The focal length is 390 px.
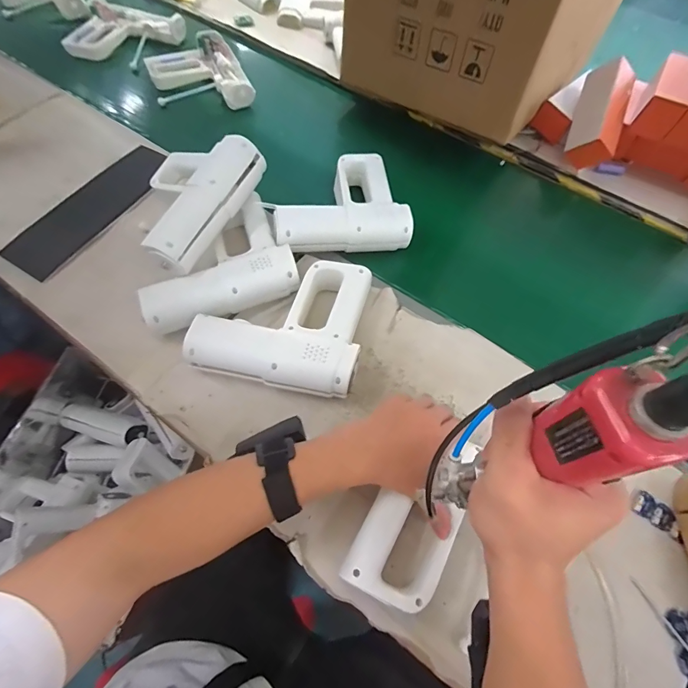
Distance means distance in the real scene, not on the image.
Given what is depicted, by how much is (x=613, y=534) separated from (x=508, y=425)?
332 mm

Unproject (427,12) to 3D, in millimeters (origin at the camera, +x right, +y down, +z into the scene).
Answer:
(132, -524, 611)

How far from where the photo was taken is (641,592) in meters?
0.405

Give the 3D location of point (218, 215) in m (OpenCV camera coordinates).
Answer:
(-0.168, -0.172, 0.516)

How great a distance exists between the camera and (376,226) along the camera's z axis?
0.575 m

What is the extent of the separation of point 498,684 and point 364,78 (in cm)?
89.0

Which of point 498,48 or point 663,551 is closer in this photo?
point 663,551

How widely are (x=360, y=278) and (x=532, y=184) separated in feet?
1.762

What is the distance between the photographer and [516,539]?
21.7 centimetres

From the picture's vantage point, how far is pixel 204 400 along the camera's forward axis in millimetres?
502

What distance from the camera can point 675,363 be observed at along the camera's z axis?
0.436 feet

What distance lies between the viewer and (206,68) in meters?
0.823

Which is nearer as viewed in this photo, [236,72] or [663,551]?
[663,551]

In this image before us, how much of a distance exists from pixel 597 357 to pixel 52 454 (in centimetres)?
112.9

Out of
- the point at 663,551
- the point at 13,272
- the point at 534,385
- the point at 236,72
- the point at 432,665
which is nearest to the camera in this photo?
the point at 534,385

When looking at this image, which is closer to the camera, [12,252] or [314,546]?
[314,546]

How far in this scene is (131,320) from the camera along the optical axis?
54.8 centimetres

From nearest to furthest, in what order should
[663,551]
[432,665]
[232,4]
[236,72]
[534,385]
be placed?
[534,385] < [432,665] < [663,551] < [236,72] < [232,4]

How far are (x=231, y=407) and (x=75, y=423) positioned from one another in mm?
618

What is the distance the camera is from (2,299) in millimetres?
727

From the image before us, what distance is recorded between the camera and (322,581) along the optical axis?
40.8cm

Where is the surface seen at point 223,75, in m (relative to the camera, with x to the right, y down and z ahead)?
(-0.252, -0.560, 0.807)

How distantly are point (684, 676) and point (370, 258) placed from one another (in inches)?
23.57
